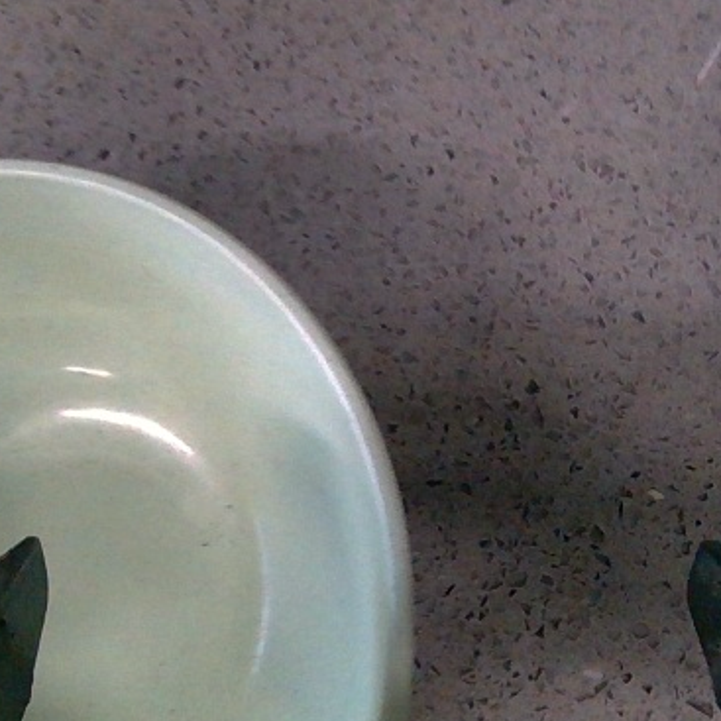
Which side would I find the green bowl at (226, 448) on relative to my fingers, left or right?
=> Left.
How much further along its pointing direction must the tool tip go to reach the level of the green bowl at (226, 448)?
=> 4.2 centimetres.
